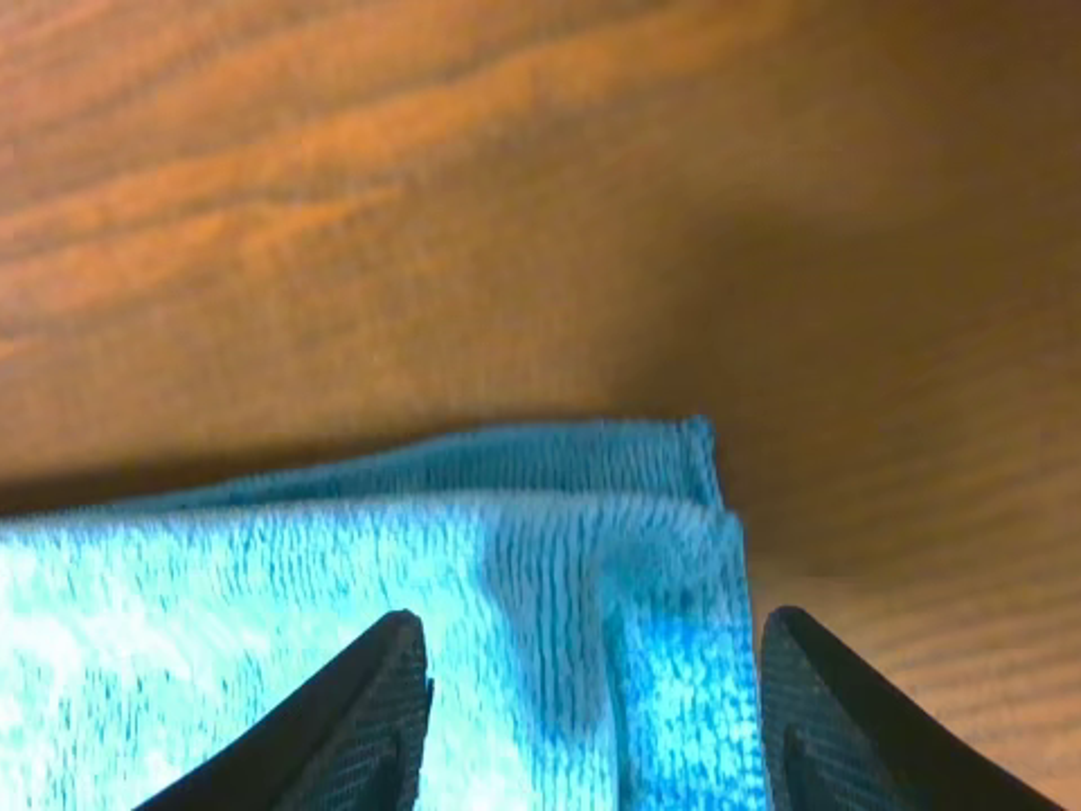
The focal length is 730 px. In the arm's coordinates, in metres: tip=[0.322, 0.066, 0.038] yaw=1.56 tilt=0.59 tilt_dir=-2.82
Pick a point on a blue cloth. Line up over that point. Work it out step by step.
Blue cloth: pixel (97, 634)
Going straight down, the gripper lands at: (619, 631)
Offset right in the image ≈ -0.105 m
Offset up in the image ≈ -0.006 m
Image right, in the arm's axes = (cos(yaw), sin(yaw)) = (cos(1.56), sin(1.56)) = (0.011, 1.000)
Image up, in the arm's axes = (-sin(yaw), cos(yaw)) = (-1.000, 0.011)
Move = offset right × image right + offset up × image up = -0.105 × (0.011, 1.000) + (-0.006) × (-1.000, 0.011) = (0.005, -0.105) m
New position = tip + move = (0.322, 0.066) + (0.005, -0.105) = (0.327, -0.039) m
Length of the move = √(0.005² + (-0.105)²) = 0.105 m
Lined up before moving (within 0.02 m)? 0.105 ≥ 0.02, so no
